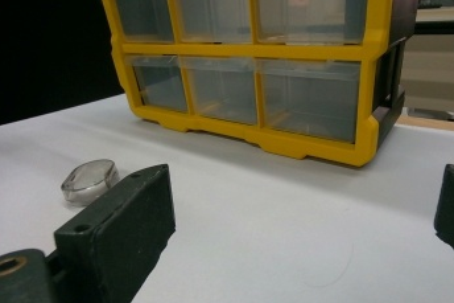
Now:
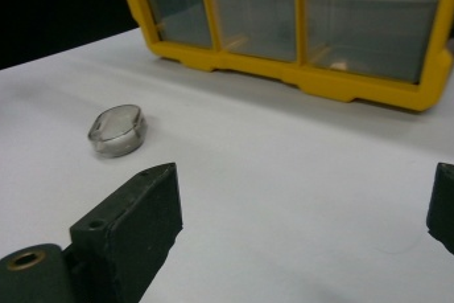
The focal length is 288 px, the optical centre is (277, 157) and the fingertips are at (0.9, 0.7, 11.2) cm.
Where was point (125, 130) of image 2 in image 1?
[96, 181]
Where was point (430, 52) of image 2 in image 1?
[359, 117]
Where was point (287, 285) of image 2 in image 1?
out of view
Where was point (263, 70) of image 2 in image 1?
[229, 131]
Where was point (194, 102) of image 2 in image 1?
[166, 158]
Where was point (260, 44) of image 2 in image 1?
[230, 109]
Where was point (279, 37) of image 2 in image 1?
[248, 104]
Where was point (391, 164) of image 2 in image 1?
[329, 212]
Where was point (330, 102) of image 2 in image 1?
[286, 159]
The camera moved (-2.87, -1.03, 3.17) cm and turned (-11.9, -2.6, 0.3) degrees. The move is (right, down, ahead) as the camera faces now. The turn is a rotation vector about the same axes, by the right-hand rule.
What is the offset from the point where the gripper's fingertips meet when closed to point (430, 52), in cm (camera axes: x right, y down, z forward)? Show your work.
In image 1: (359, 117)
Lens distortion: small
Corrected for the turn = (359, 117) rotated by (11.9, 2.6, -0.3) degrees = (378, 52)
Disparity in x = 378 - 430 = -52 px
Pixels from centre = 378 - 277 = 101 px
Depth = (focal length * move right - pixels from centre * move ahead) / disparity = (288 * (-2.87) - 101 * 3.17) / (-52) = (-826.56 - 320.17) / (-52) = -1146.73 / (-52) = 22.1 cm
Right of the camera ~ 11.9 cm
Down from the camera ~ -8.1 cm
From the fingertips = (right, down, depth) - fingertips = (11.9, -8.1, 22.1) - (0.9, 0.7, 11.2) = (11.0, -8.8, 10.9) cm
Is that point where the fingertips would close? no
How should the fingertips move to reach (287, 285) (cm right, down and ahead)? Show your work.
In image 1: out of view, so can't triangulate
Depth by eye ~ 14.3 cm
Right of the camera = (x - centre x) * depth / focal length = (287 - 277) * 14.3 / 288 = 0.5 cm
Down from the camera = (y - centre y) * depth / focal length = (285 - 157) * 14.3 / 288 = 6.4 cm
From the fingertips = (right, down, depth) - fingertips = (0.5, 6.4, 14.3) - (0.9, 0.7, 11.2) = (-0.4, 5.7, 3.1) cm
Is that point where the fingertips would close? no
